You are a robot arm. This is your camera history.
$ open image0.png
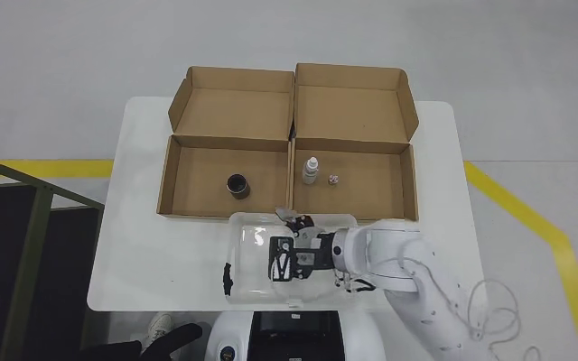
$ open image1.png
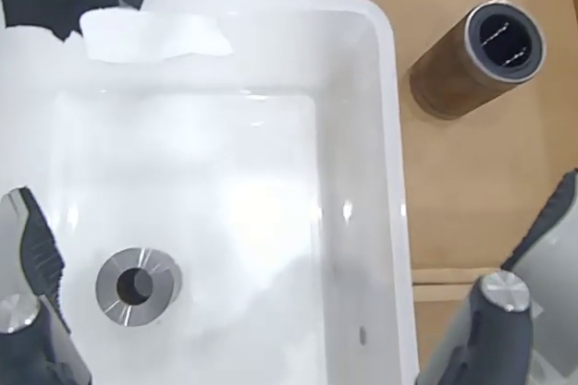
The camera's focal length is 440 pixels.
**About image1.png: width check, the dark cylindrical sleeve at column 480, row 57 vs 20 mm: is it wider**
yes

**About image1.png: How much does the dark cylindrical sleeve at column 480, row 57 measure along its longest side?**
84 mm

